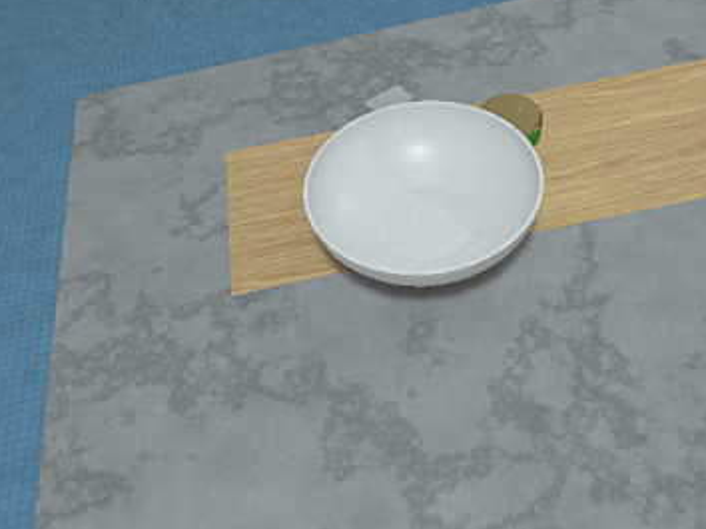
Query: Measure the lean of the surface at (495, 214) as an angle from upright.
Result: approximately 62°
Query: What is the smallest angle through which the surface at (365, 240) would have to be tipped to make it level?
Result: approximately 27°
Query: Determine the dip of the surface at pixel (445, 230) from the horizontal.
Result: approximately 0°
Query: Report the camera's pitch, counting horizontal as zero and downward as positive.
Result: approximately 52°
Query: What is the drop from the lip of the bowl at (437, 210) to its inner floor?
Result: approximately 7 centimeters
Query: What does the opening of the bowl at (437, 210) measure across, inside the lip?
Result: approximately 25 centimeters
